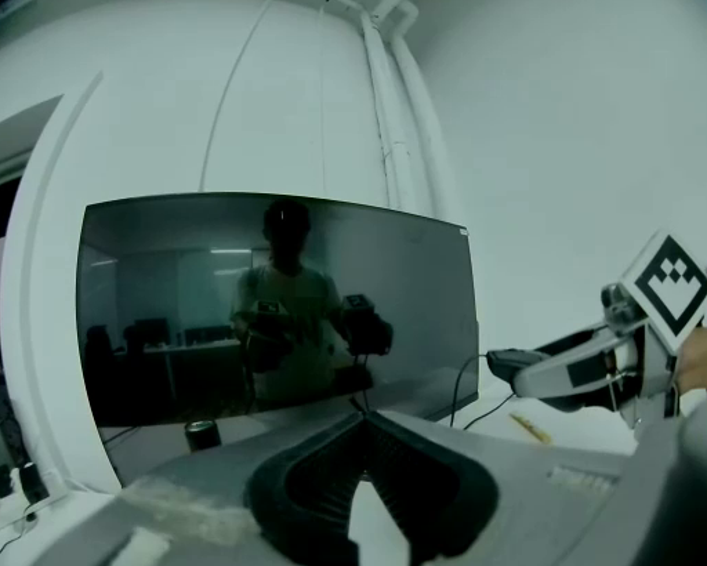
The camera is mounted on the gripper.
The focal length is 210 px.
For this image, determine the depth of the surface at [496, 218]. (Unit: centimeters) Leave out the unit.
67.7
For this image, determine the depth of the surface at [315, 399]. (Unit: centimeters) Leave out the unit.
22.6
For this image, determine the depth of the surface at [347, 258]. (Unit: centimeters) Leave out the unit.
27.1
